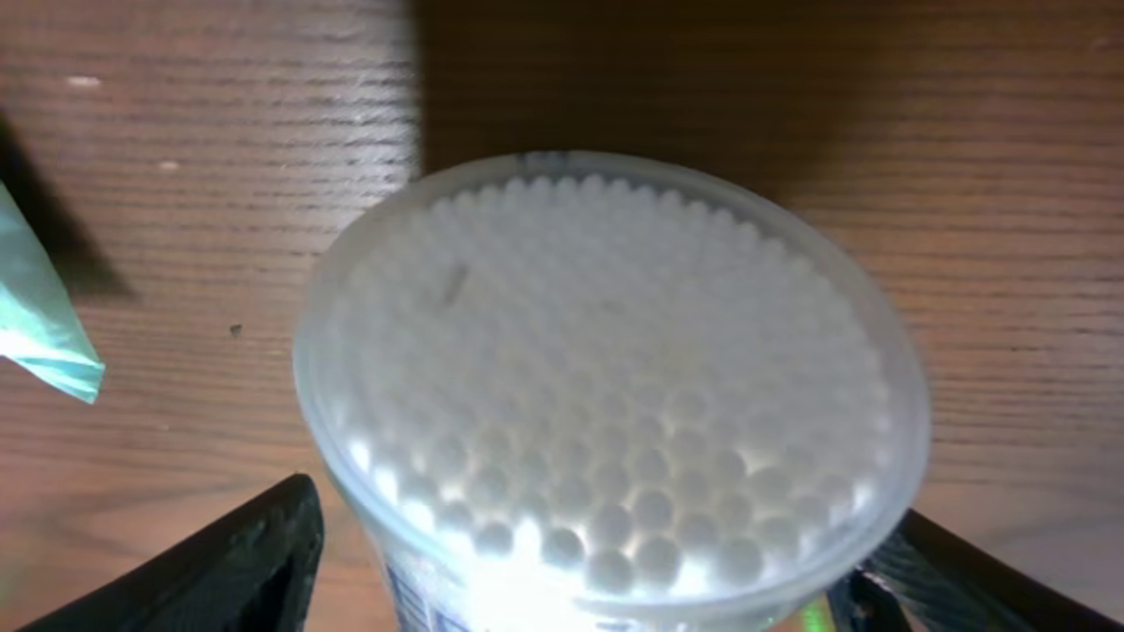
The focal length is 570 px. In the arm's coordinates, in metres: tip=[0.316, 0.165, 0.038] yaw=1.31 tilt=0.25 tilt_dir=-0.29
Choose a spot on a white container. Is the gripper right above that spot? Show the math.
White container: at (615, 394)
Where the gripper would land: (559, 324)
Error right in the image: about 0.008 m
Error up in the image: about 0.030 m (as if seen from straight overhead; perspective puts the point's pixel below the landing spot)
Image right, in the arm's axes = (cos(yaw), sin(yaw)) = (cos(1.31), sin(1.31)) = (0.258, 0.966)
Image up, in the arm's axes = (-sin(yaw), cos(yaw)) = (-0.966, 0.258)
Move = error right * image right + error up * image up = 0.008 * (0.258, 0.966) + 0.030 * (-0.966, 0.258) = (-0.027, 0.015) m
New position = tip + move = (0.316, 0.165) + (-0.027, 0.015) = (0.289, 0.180) m
Distance to move = sqrt((-0.027)^2 + 0.015^2) = 0.031 m
Lined up (within 0.02 m)? 0.031 >= 0.02, so no
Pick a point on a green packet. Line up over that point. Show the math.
Green packet: at (44, 341)
Where the gripper would land: (559, 324)
Error right in the image: about -0.108 m
Error up in the image: about 0.008 m (as if seen from straight overhead; perspective puts the point's pixel below the landing spot)
Image right, in the arm's axes = (cos(yaw), sin(yaw)) = (cos(1.31), sin(1.31)) = (0.258, 0.966)
Image up, in the arm's axes = (-sin(yaw), cos(yaw)) = (-0.966, 0.258)
Move = error right * image right + error up * image up = -0.108 * (0.258, 0.966) + 0.008 * (-0.966, 0.258) = (-0.036, -0.102) m
New position = tip + move = (0.316, 0.165) + (-0.036, -0.102) = (0.280, 0.063) m
Distance to move = sqrt((-0.036)^2 + (-0.102)^2) = 0.108 m
Lined up to begin with (within 0.02 m)? 0.108 >= 0.02, so no
